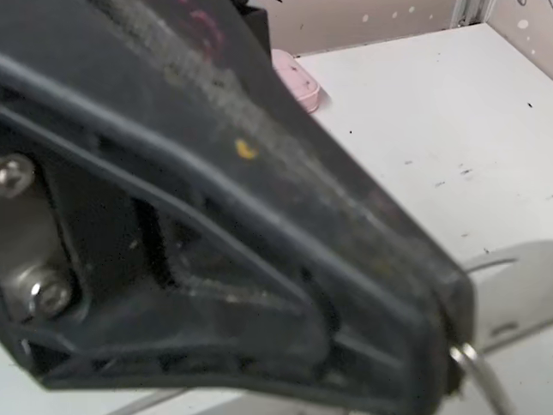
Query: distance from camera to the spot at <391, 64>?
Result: Approximately 71.0 centimeters.
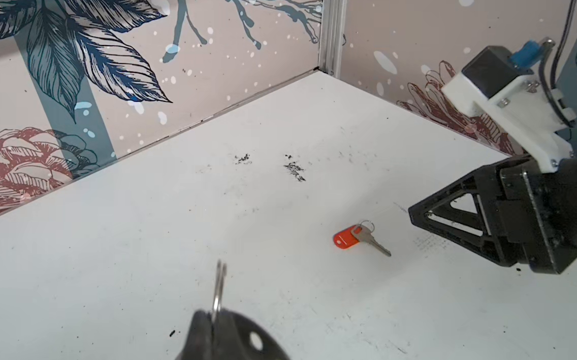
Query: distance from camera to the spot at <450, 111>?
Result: Approximately 75.1 centimeters.
